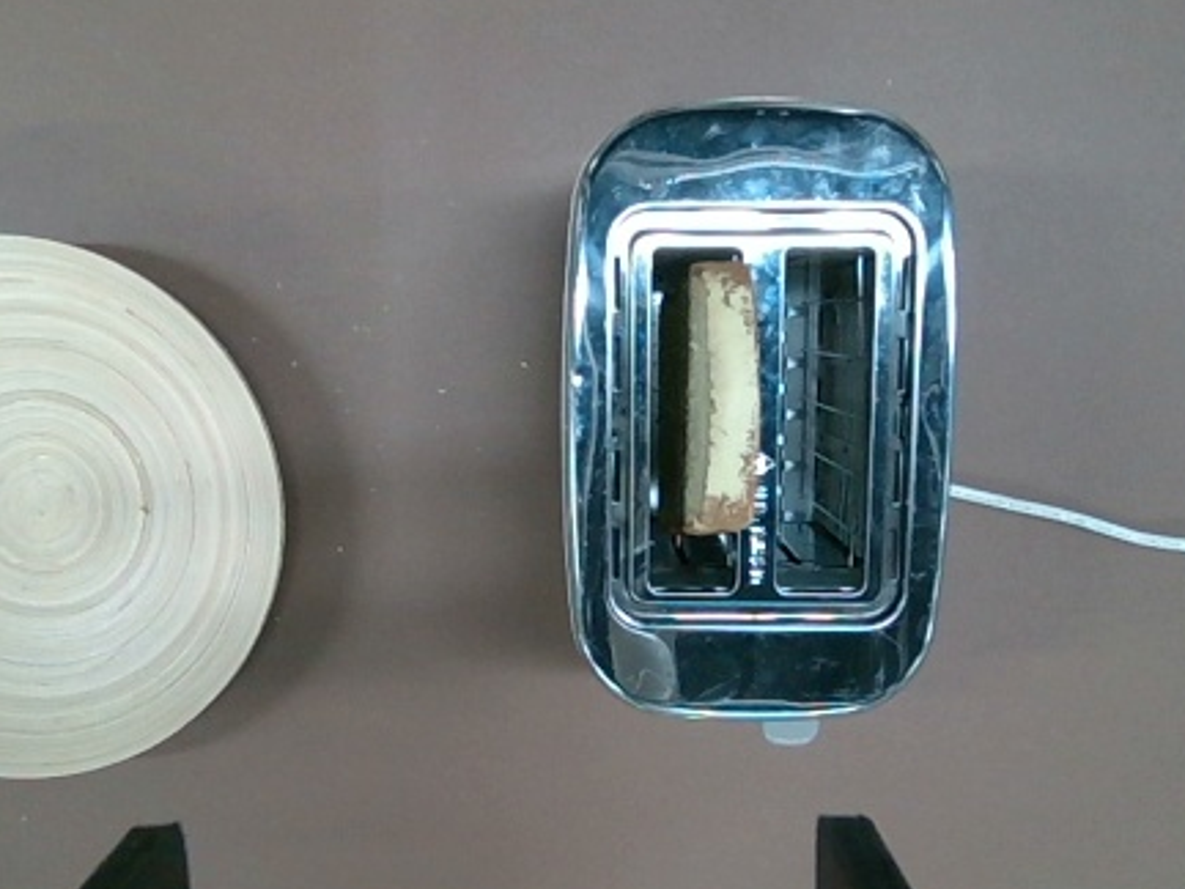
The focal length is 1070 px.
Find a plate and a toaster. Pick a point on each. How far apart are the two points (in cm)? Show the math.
Plate: pixel (9, 506), depth ~ 60.9 cm
Toaster: pixel (763, 646), depth ~ 43.8 cm
Difference in the image plane ~ 40.7 cm
Depth difference = 60.9 - 43.8 = 17.1 cm
Distance = sqrt(difference in the image plane**2 + depth difference**2) = sqrt(40.7**2 + 17.1**2) = 44.1 cm
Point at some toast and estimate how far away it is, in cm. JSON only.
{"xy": [717, 393], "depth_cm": 41.6}
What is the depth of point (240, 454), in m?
0.581
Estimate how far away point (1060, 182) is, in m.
0.584
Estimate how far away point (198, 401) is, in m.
0.582
